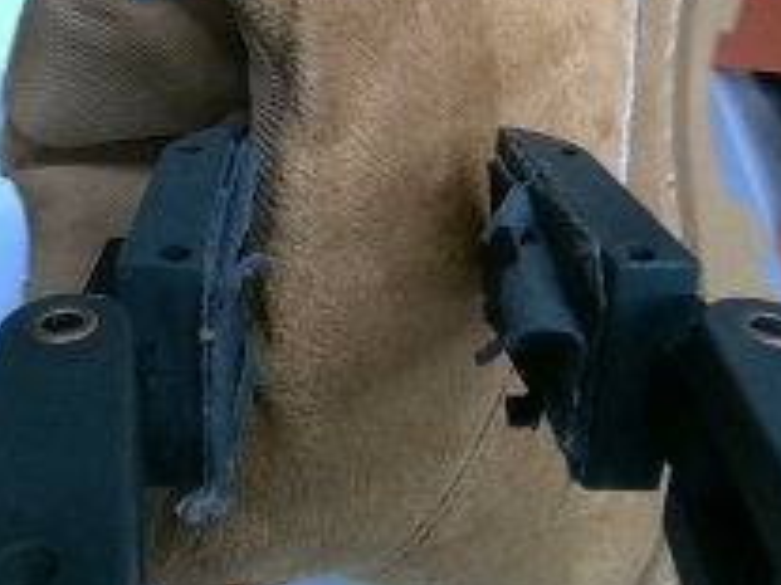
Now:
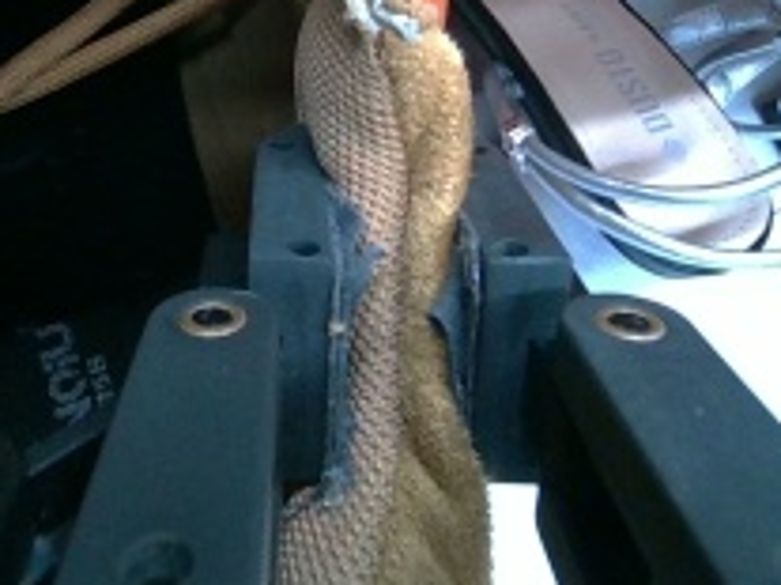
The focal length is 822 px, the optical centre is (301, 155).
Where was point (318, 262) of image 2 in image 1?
moved
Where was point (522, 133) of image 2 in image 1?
out of view
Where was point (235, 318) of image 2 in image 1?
on the gripper
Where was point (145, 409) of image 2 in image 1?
on the gripper
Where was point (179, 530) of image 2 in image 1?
on the gripper
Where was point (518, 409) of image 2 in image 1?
on the gripper
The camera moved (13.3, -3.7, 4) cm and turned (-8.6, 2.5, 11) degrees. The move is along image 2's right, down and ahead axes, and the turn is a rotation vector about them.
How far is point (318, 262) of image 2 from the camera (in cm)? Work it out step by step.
In image 1: it moved, so can't triangulate
Depth by eye ≈ 7.8 cm
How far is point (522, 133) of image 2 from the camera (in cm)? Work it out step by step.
In image 1: out of view, so can't triangulate
Depth by eye ≈ 18.9 cm
